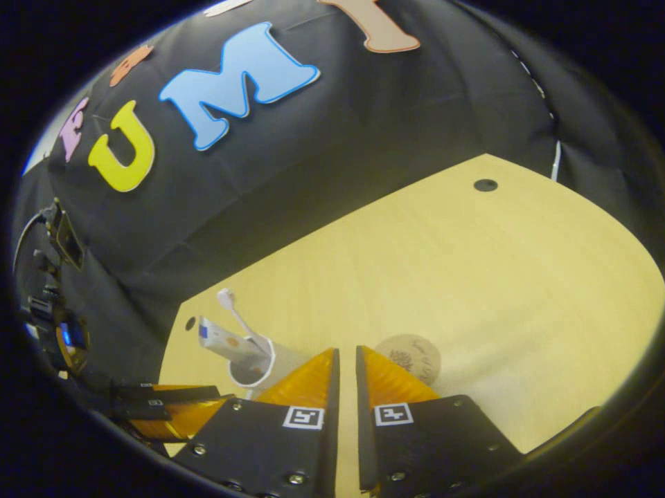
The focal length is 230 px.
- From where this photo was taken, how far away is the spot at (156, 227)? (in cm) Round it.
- 57 centimetres.
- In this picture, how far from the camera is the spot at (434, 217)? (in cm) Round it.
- 40 centimetres.
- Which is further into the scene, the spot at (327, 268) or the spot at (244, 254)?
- The spot at (244, 254).
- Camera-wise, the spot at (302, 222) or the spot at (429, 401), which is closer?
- The spot at (429, 401).
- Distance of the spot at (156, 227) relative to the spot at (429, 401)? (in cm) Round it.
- 80 centimetres.
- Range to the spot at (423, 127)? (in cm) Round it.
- 43 centimetres.
